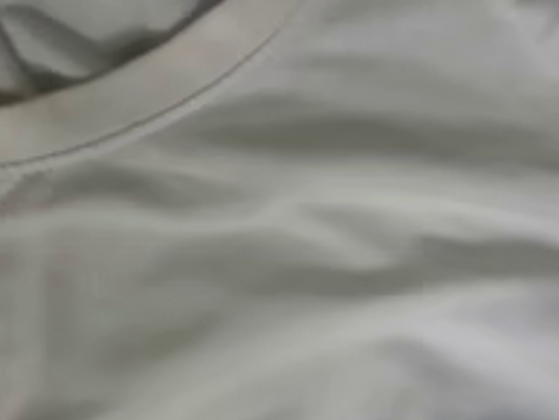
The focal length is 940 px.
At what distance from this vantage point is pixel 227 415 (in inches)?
9.58

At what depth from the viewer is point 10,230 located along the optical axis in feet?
0.737

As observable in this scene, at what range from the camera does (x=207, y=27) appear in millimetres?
215

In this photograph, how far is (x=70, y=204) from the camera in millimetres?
224

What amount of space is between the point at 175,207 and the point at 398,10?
6.9 cm

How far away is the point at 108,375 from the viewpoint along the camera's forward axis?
23.7 centimetres

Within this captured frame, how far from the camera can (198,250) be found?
230mm

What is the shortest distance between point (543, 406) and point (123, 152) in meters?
0.128

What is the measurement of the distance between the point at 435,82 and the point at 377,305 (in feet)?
0.185

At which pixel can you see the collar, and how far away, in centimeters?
(108, 105), 21.8 centimeters

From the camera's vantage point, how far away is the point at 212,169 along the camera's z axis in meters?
0.225

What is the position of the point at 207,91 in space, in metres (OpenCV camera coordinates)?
(-0.017, -0.027, 0.220)

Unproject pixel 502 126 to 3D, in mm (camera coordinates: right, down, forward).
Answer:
(53, -20, 228)

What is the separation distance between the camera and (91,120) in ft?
0.717
